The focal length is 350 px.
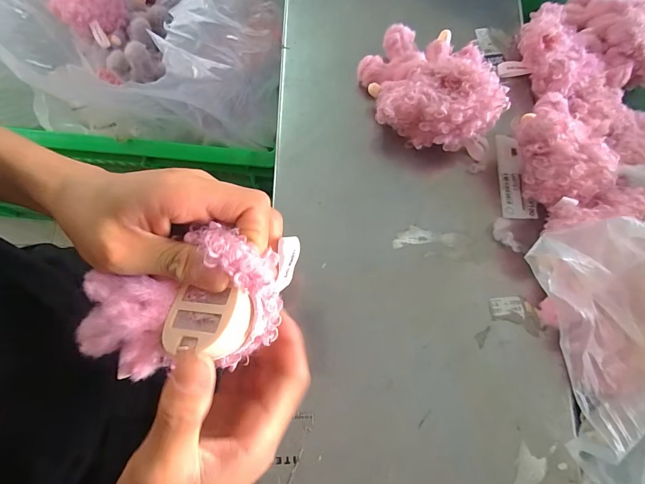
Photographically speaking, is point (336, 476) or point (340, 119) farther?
point (340, 119)

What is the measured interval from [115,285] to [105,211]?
4.2cm

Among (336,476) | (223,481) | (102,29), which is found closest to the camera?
(223,481)

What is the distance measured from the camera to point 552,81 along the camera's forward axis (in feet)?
1.010

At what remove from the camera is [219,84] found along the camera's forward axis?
31.1 cm

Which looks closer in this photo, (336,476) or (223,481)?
(223,481)

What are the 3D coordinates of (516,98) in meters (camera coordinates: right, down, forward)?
(0.190, -0.141, 0.341)

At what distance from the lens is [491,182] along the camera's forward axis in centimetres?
30.9

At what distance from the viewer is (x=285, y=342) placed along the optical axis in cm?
21.6

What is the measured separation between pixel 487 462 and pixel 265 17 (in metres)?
0.466

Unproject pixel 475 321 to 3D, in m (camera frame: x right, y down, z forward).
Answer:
(0.124, 0.064, 0.280)

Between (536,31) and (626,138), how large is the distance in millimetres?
125

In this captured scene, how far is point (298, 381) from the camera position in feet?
0.689

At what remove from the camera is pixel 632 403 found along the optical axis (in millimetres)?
232

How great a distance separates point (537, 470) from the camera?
25.8 cm

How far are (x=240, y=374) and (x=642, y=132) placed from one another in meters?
0.416

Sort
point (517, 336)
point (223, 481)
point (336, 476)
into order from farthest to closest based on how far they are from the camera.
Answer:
point (517, 336)
point (336, 476)
point (223, 481)

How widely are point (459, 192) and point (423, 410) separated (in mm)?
183

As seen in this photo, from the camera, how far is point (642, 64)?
0.328 m

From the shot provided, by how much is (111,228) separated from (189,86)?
0.525 feet

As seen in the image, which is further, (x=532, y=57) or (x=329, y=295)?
(x=532, y=57)

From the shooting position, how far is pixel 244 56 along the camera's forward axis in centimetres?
33.9

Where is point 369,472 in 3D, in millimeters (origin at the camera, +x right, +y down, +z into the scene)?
(34, 168, 253)
